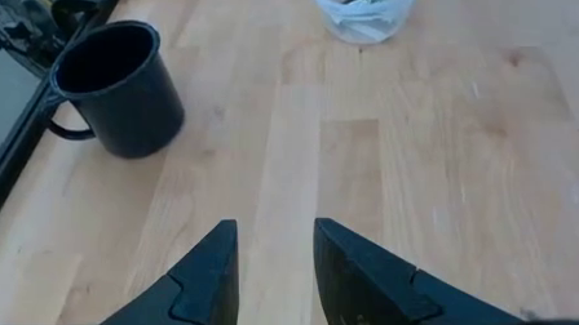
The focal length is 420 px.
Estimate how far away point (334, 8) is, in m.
0.393
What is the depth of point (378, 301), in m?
0.068
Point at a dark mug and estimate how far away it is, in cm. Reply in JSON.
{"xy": [116, 88], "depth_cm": 33.2}
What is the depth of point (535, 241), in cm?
26.2
